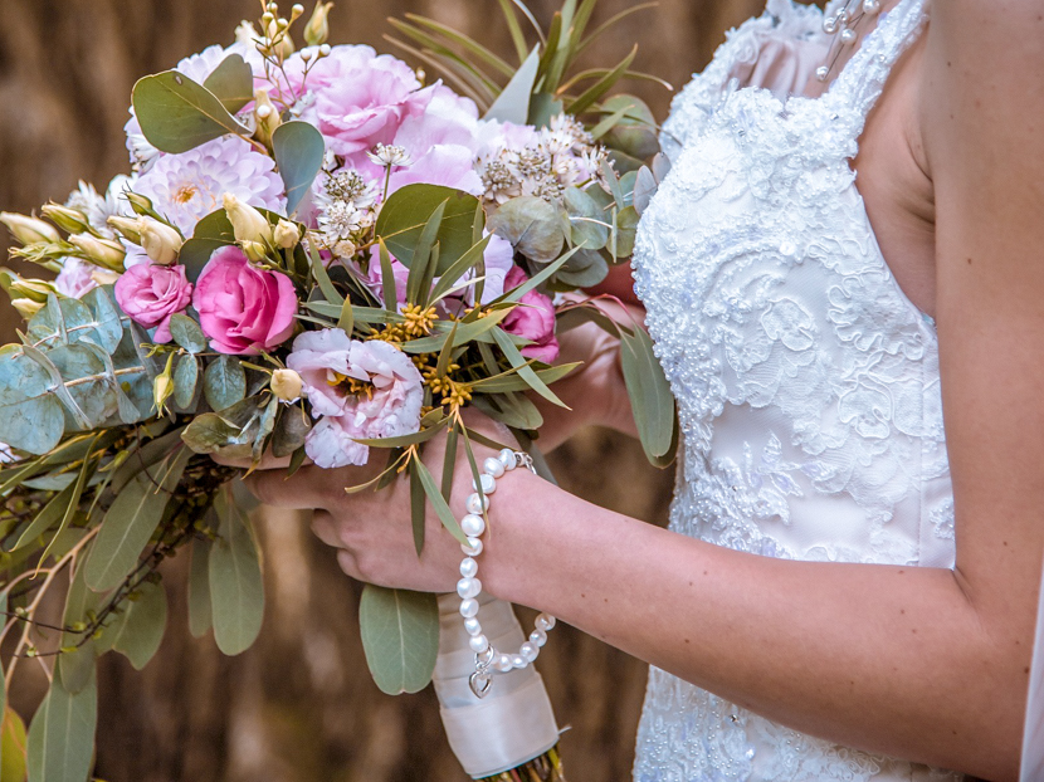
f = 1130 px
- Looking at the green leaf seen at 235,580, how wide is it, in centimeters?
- 2.2 cm
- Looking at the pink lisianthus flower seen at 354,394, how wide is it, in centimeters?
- 5.2 cm
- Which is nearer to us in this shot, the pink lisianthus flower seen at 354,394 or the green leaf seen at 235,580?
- the pink lisianthus flower
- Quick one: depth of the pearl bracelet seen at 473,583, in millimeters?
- 445 mm
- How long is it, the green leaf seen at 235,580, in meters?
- 0.071 m
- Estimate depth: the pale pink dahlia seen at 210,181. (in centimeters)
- 44.5 cm
